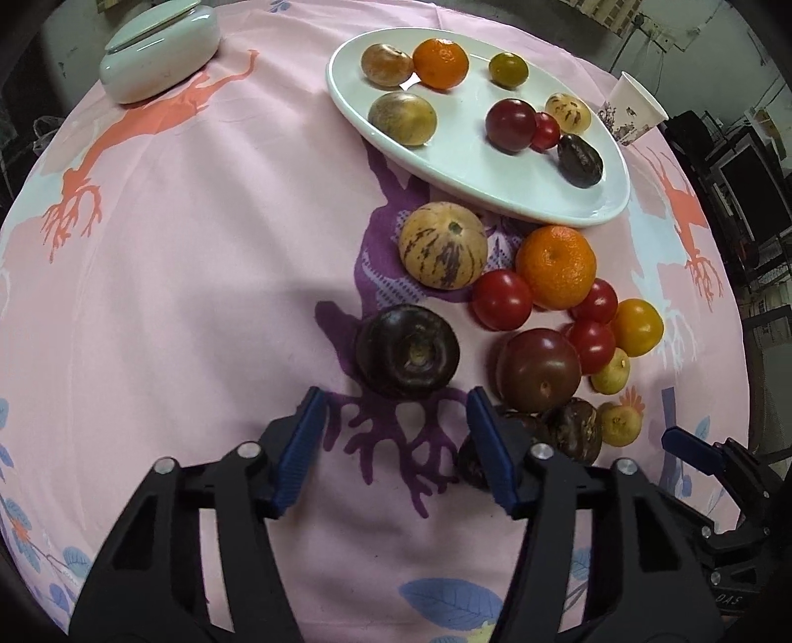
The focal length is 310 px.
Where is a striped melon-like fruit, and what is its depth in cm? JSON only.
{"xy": [444, 240], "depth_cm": 12.3}
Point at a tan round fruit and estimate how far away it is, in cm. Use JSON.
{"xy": [405, 116], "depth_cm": 14.4}
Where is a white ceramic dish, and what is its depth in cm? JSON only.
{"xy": [526, 186], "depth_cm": 18.0}
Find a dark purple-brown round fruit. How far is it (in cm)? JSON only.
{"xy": [537, 376], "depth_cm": 11.4}
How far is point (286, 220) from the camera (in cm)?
14.6
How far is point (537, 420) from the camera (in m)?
0.12
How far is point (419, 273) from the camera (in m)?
0.13
